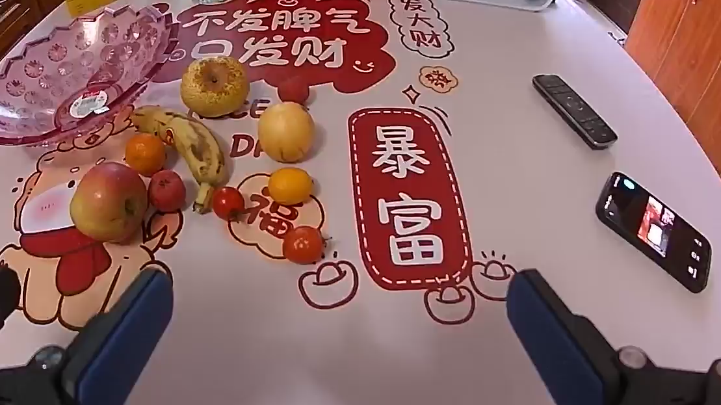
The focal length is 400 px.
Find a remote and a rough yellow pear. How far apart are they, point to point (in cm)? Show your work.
Remote: pixel (573, 111), depth ≈ 41.2 cm
Rough yellow pear: pixel (214, 86), depth ≈ 37.6 cm
Offset across the image ≈ 40.2 cm
Depth offset = 41.2 - 37.6 = 3.6 cm
Distance = √(offset across the image² + depth offset²) = √(40.2² + 3.6²) = 40.4 cm
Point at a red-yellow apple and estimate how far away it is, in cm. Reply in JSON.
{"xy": [109, 201], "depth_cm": 26.3}
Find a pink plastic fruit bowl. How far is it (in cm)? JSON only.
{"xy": [32, 78], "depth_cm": 40.5}
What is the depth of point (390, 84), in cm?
45.5
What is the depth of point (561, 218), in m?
0.33
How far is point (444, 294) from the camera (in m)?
0.28
